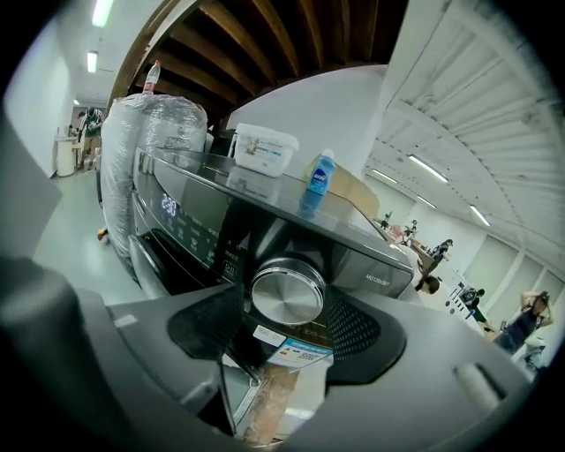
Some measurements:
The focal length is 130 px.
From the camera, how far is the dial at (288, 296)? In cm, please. 9.7 centimetres
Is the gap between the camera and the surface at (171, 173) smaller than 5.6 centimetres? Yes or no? No
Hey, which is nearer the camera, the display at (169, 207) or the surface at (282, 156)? The display at (169, 207)
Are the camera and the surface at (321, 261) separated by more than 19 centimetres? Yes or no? No
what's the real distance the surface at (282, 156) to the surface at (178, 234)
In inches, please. 10.4 inches
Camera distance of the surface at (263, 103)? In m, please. 1.318 metres
